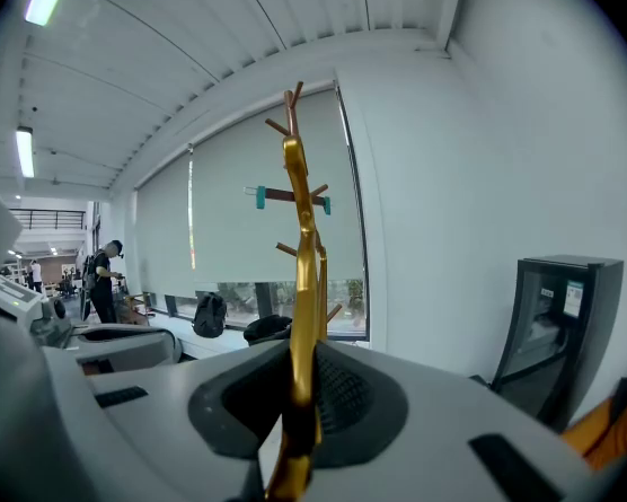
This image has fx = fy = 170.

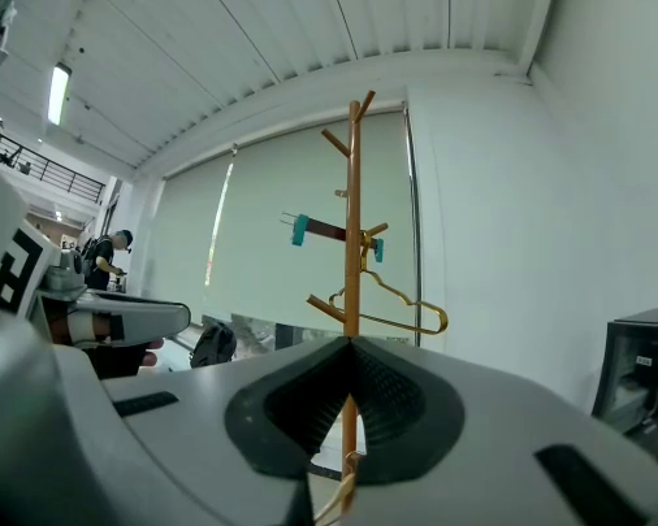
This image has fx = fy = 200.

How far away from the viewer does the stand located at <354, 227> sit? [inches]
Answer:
16.3 inches.
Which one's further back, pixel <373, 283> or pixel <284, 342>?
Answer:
Pixel <284, 342>.
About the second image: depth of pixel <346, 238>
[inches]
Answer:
16.4 inches.
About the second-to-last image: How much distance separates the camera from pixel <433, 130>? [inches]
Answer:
32.9 inches.
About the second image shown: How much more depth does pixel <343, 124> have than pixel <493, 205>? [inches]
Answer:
24.9 inches.
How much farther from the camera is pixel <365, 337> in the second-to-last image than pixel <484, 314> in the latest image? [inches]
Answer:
21.9 inches.
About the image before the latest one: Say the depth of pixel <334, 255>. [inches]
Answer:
48.0 inches.
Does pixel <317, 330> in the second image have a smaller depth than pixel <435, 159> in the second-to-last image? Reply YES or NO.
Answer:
NO.
